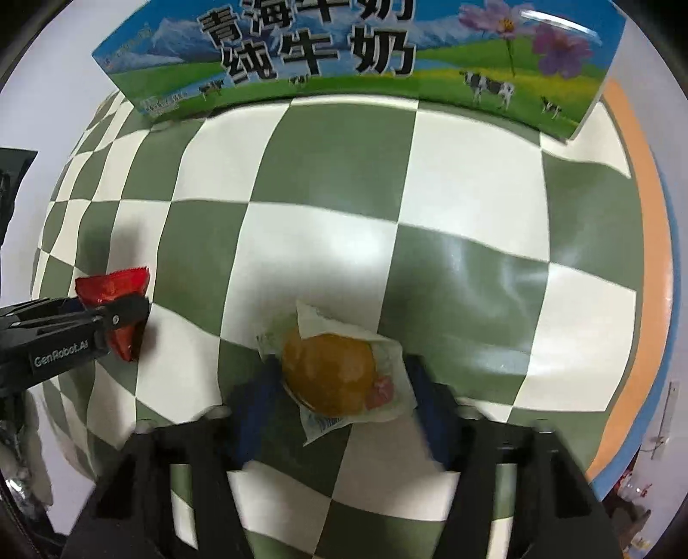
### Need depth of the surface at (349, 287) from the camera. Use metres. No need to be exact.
Approximately 0.11 metres.

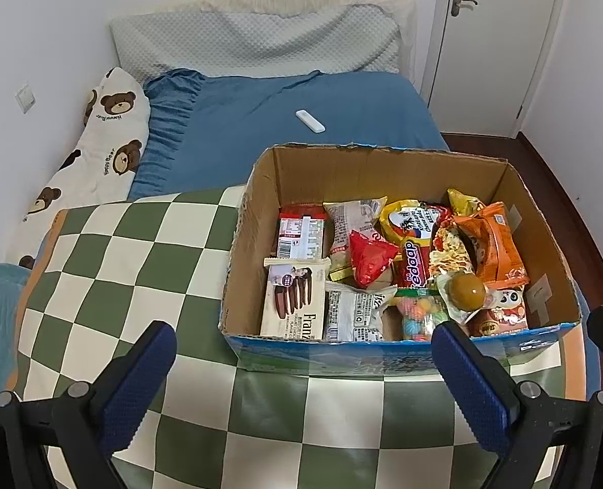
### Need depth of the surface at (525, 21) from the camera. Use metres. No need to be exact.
Approximately 1.09 metres.

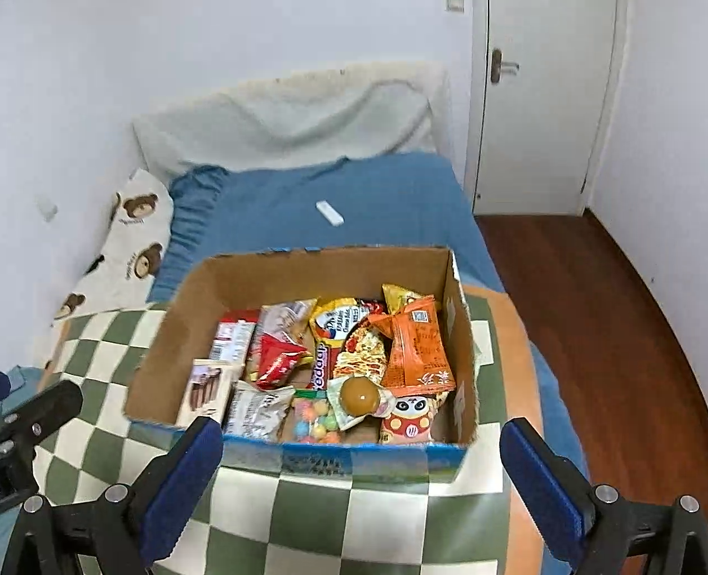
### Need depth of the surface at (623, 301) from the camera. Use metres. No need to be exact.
Approximately 1.37 metres.

